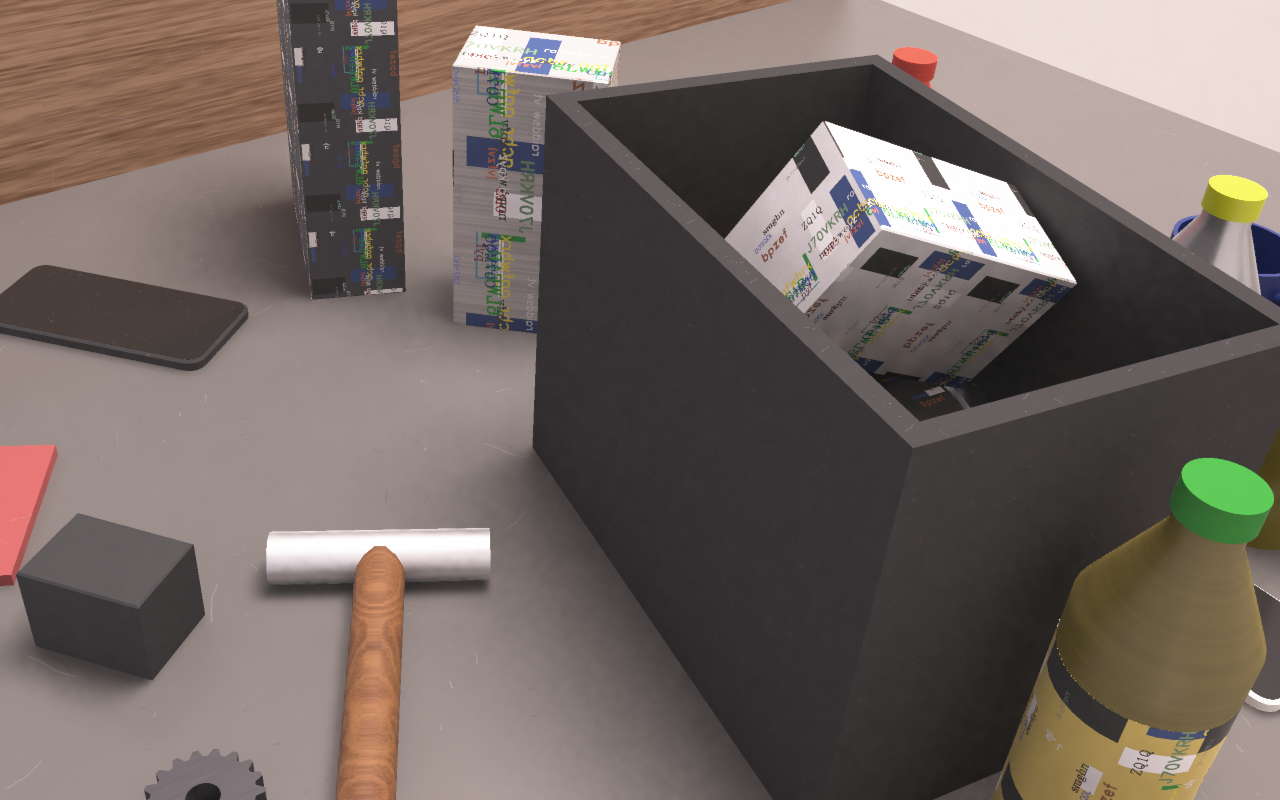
If I'm looking through this camera, how far away is the box @ 508,163? Answer in cm. The depth of the box @ 508,163 is 79.1cm.
If I'm looking through this camera, how far away is the hammer @ 375,626? Answer in cm. The depth of the hammer @ 375,626 is 60.4cm.
If I'm looking through this camera, how far away is the bottle @ 1150,654? Answer in cm. The depth of the bottle @ 1150,654 is 44.9cm.
